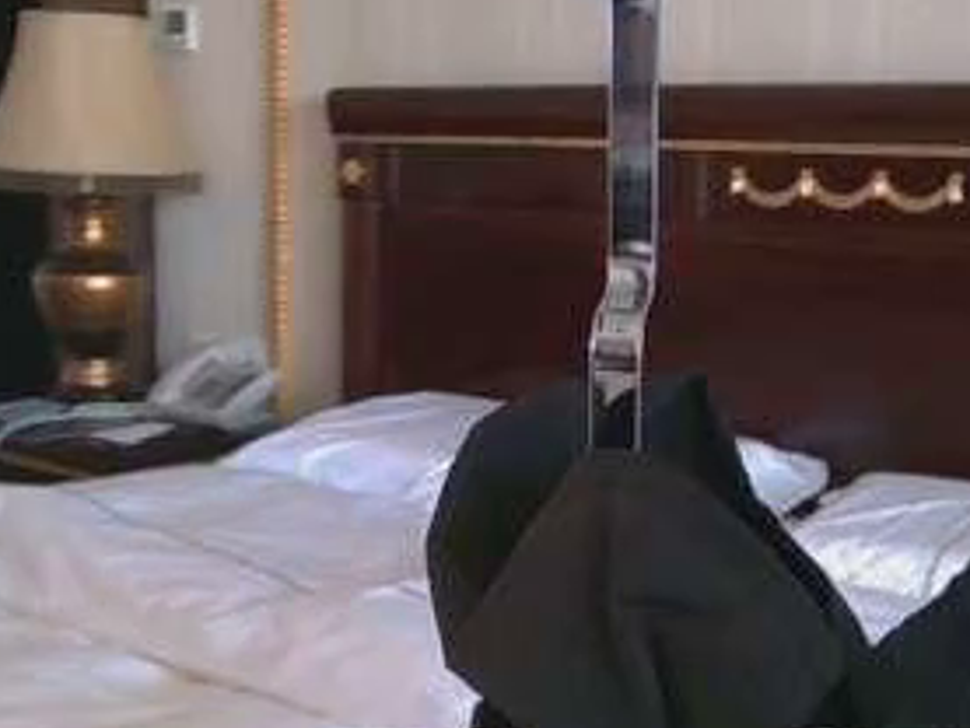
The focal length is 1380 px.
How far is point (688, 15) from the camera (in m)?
2.13
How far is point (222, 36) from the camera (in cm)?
271.9
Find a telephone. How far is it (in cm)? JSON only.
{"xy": [225, 386], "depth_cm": 252.2}
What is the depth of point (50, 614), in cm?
146.7
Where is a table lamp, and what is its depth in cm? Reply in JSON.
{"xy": [85, 127], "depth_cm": 249.1}
